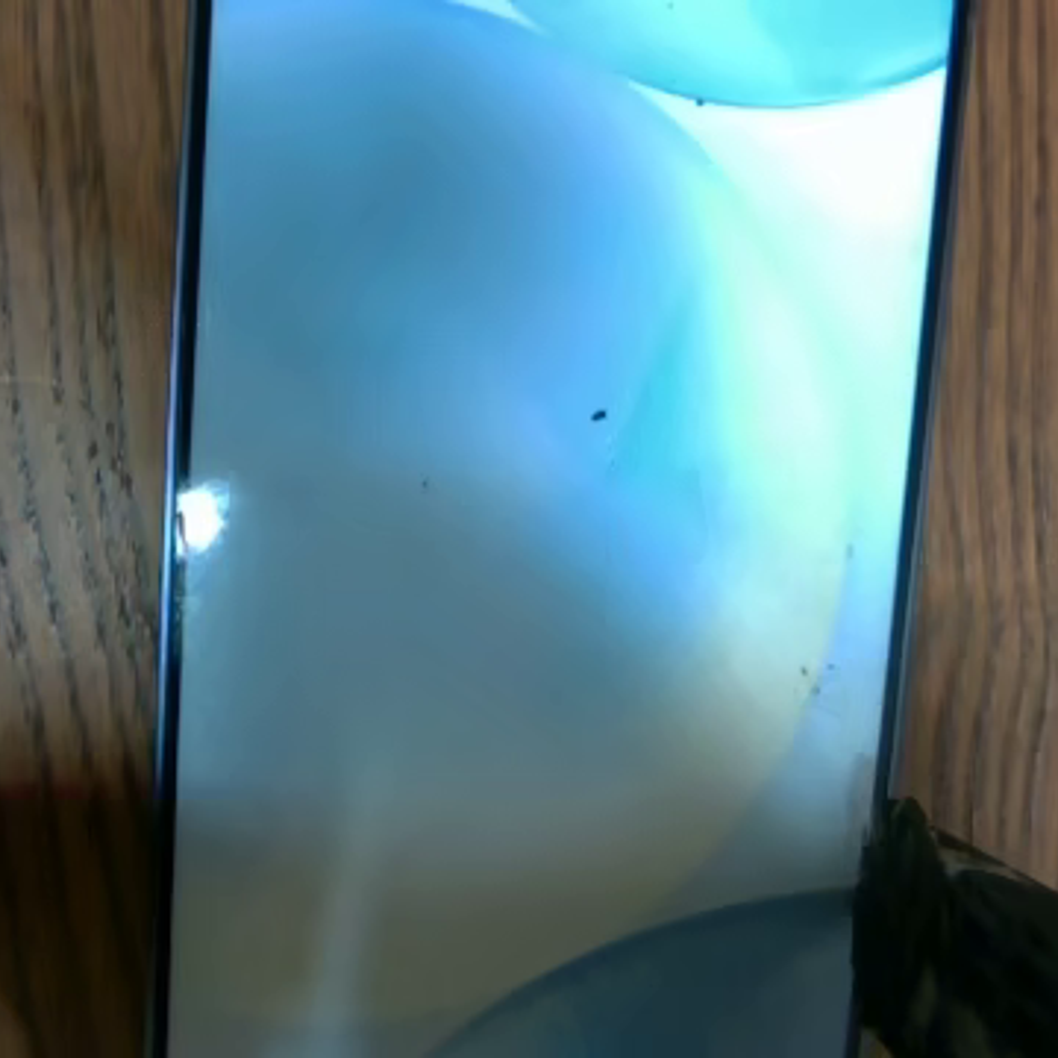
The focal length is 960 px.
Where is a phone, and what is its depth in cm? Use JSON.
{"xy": [565, 236], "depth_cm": 9.8}
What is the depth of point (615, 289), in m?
0.100
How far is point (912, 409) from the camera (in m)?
0.107
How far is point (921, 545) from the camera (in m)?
0.112
